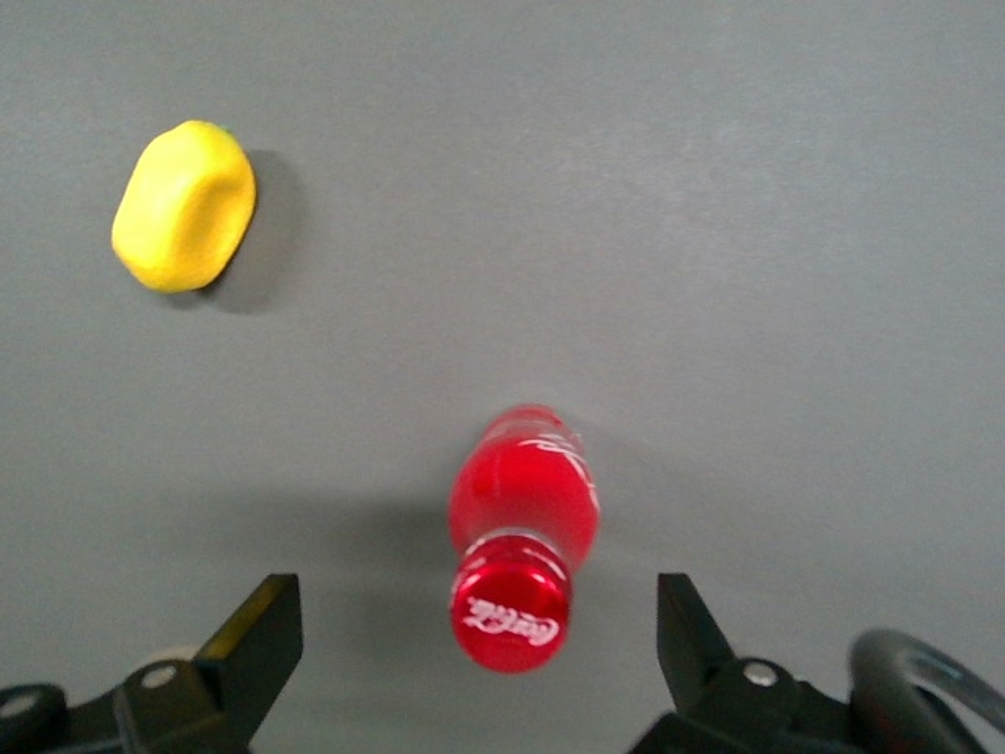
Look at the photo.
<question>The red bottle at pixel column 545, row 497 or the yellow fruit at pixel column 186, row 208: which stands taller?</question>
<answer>the red bottle</answer>
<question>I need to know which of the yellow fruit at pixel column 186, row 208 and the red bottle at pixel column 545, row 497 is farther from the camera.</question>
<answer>the yellow fruit</answer>
